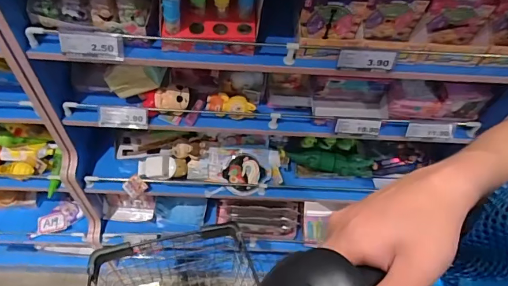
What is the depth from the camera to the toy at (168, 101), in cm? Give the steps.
Opposite edges: (140, 97), (190, 96)
Actual span across the view ≈ 10.1 cm
Span in the image = √((190 - 140)² + (97 - 96)²) = 50 px
Focal length ≈ 390 px
Distance = focal length · actual span / span in the image = 390 · 10.1 / 50 = 78.8 cm
